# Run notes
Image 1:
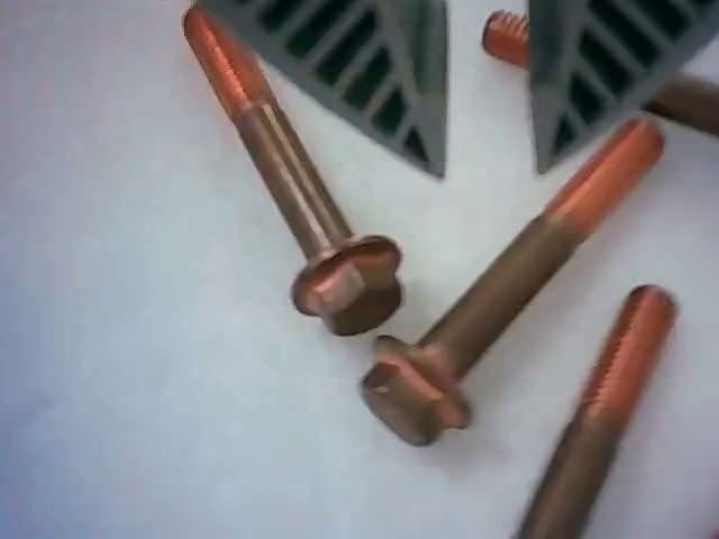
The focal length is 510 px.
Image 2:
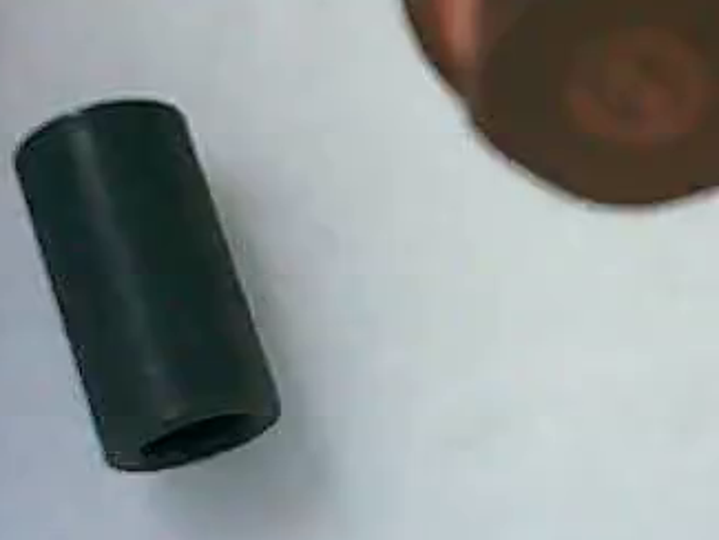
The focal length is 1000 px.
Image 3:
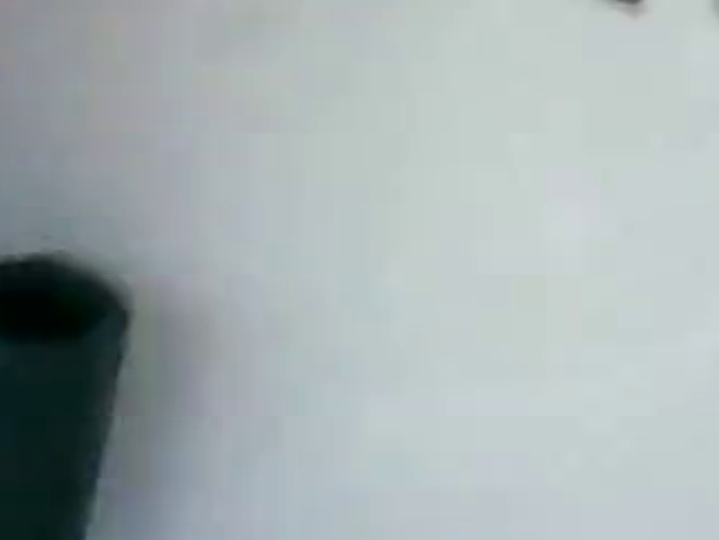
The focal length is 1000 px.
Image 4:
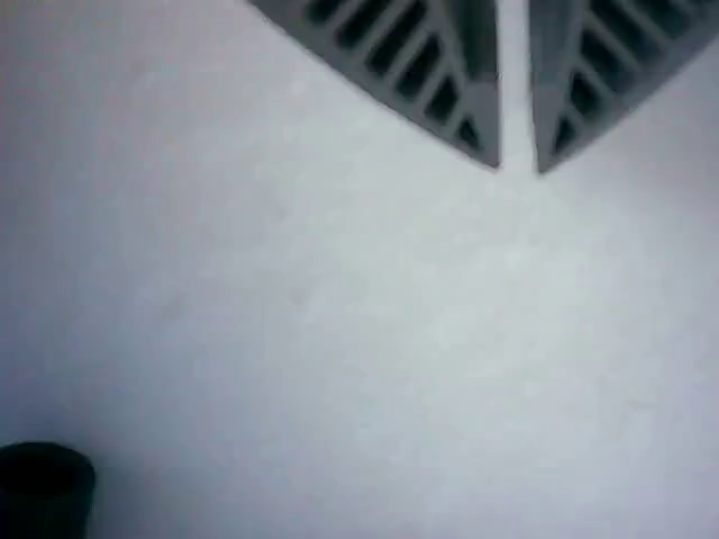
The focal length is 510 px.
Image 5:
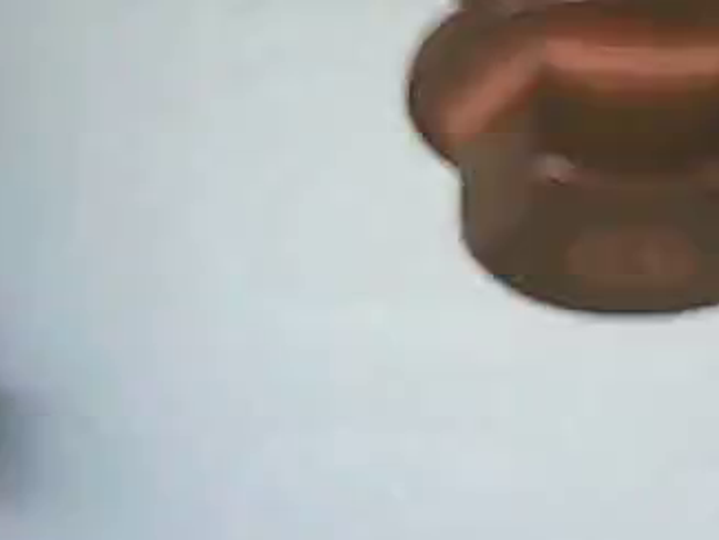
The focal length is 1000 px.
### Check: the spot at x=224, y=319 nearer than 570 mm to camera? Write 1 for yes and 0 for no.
1

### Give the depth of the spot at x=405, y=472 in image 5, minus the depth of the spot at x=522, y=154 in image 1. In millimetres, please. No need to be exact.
100

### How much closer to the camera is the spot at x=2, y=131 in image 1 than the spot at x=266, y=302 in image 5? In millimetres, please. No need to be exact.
108

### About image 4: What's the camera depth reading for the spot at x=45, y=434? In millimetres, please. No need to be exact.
171

